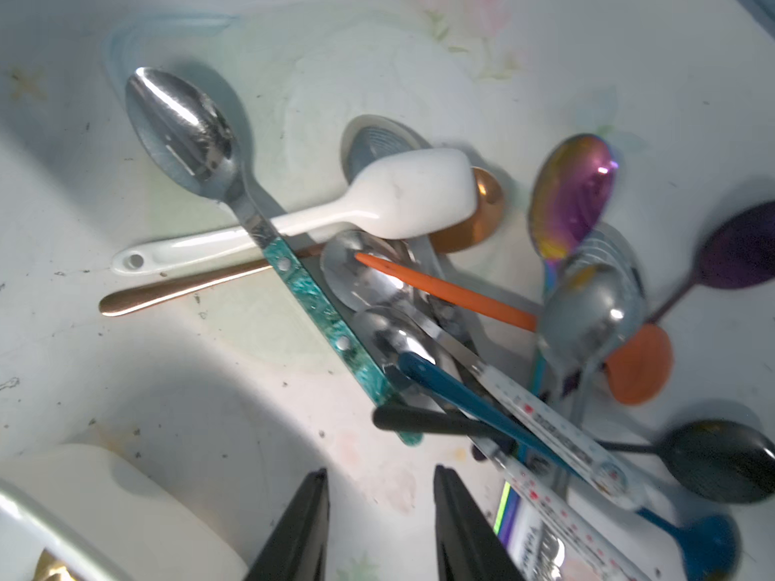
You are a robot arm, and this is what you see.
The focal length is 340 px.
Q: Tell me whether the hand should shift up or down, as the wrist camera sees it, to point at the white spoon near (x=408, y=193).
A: up
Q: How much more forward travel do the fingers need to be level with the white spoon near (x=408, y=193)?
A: about 10.4 cm
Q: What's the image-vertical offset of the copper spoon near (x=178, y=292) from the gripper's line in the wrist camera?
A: up 0.4 cm
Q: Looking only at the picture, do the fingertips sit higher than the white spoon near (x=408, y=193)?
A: no
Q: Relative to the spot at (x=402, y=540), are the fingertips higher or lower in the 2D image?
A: higher
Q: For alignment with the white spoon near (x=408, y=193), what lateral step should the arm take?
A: right 1.8 cm
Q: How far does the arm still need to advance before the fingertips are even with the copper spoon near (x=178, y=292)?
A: about 9.6 cm
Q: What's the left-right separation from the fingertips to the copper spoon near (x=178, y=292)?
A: left 10.3 cm
